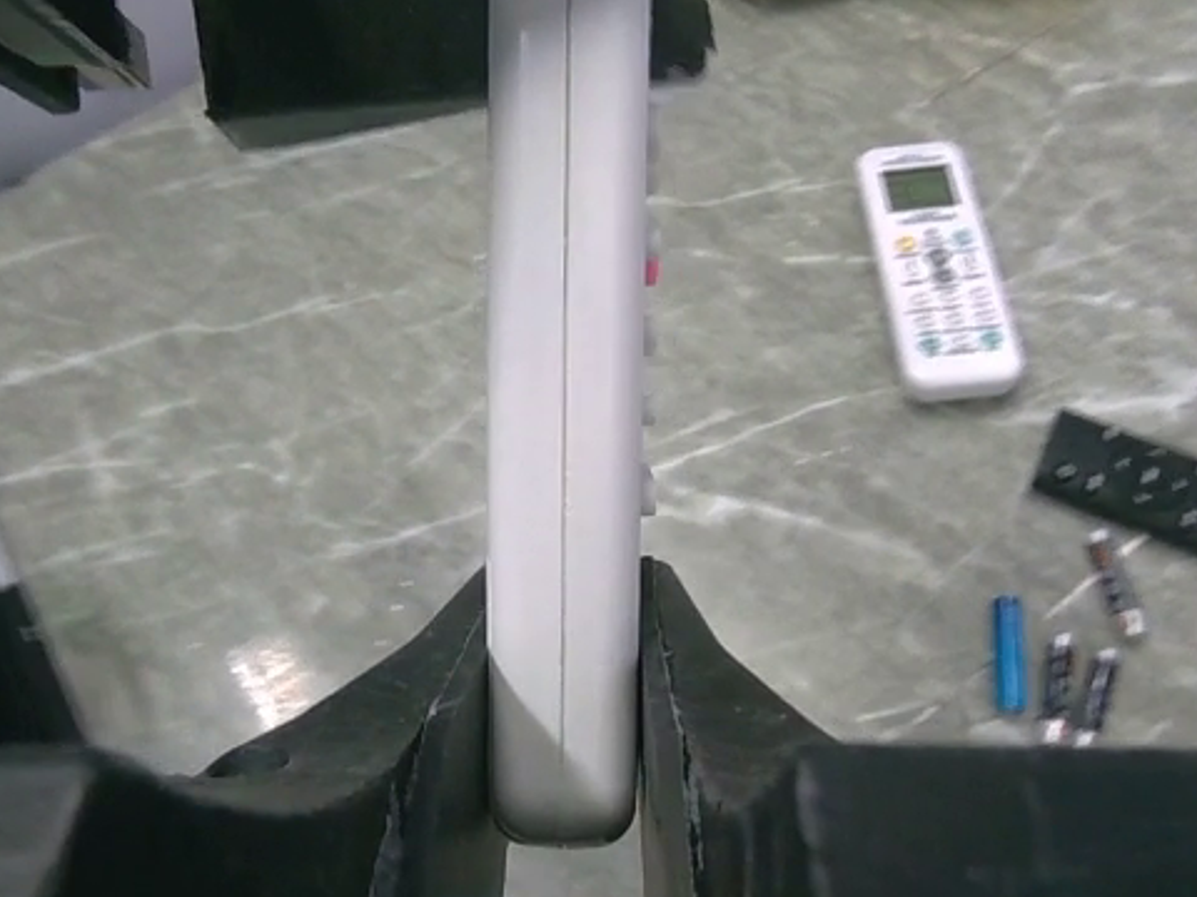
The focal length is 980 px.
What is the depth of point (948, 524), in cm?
39.5
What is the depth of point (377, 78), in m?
0.154
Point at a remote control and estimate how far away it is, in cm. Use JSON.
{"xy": [956, 347], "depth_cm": 40.6}
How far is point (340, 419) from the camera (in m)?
0.447
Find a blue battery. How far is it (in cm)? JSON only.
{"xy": [1006, 609], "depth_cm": 36.9}
